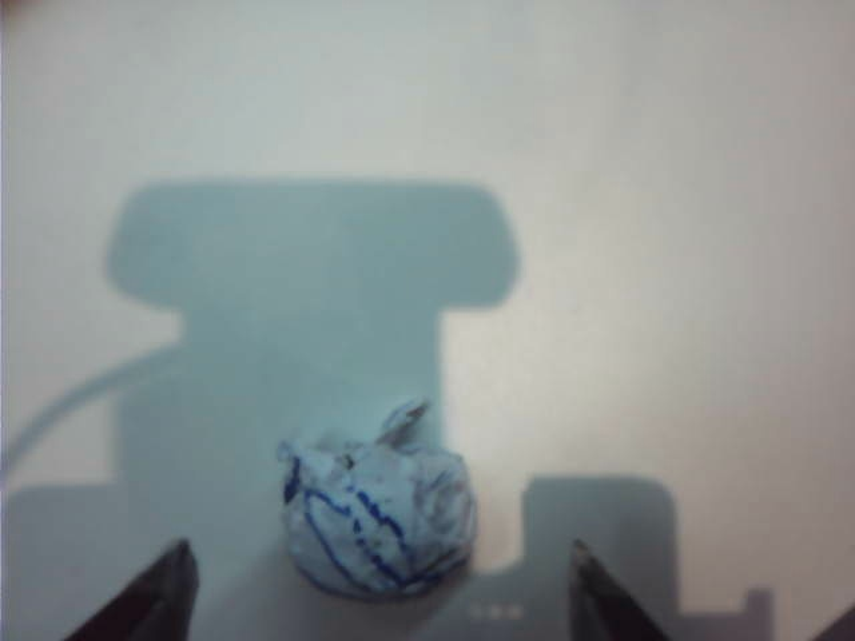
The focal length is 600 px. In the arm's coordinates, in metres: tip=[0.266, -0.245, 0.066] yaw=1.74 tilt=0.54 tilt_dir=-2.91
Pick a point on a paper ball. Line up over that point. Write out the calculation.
Paper ball: pixel (377, 518)
Where the gripper would land: (385, 548)
Gap right in the image: about -0.001 m
Gap up in the image: about 0.004 m
Image right, in the arm's axes = (cos(yaw), sin(yaw)) = (cos(1.74), sin(1.74)) = (-0.168, 0.986)
Image up, in the arm's axes = (-sin(yaw), cos(yaw)) = (-0.986, -0.168)
Move = gap right * image right + gap up * image up = -0.001 * (-0.168, 0.986) + 0.004 * (-0.986, -0.168) = (-0.004, -0.002) m
Goal = tip + move = (0.266, -0.245) + (-0.004, -0.002) = (0.262, -0.247) m
Length of the move = sqrt((-0.004)^2 + (-0.002)^2) = 0.004 m
Lined up before the move (within 0.02 m)? 0.004 < 0.02, so yes
